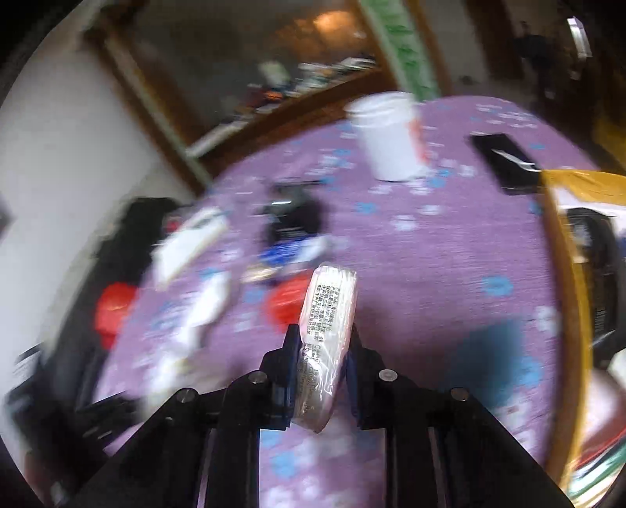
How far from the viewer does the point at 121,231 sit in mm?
1031

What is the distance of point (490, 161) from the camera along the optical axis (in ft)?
0.75

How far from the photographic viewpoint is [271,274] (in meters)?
0.23

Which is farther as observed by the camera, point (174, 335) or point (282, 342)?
point (174, 335)

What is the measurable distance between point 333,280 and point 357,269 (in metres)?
0.11

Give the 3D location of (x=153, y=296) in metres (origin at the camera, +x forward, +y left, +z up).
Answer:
(0.396, 0.329, -0.057)

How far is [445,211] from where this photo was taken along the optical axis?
222mm

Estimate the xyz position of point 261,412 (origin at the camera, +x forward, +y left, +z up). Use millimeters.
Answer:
(70, 20, -49)

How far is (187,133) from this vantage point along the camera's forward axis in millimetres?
1186

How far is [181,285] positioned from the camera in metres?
0.36

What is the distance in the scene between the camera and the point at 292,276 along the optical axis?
21.6 centimetres

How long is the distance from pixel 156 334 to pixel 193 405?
336mm

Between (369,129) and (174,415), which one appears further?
(369,129)

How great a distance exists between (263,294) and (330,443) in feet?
0.56

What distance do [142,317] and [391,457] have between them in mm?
490

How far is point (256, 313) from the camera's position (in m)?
0.25

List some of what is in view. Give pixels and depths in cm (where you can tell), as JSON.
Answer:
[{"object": "yellow box", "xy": [563, 274]}, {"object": "pink tissue pack", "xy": [326, 312], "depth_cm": 11.2}]

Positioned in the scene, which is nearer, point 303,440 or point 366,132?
point 303,440
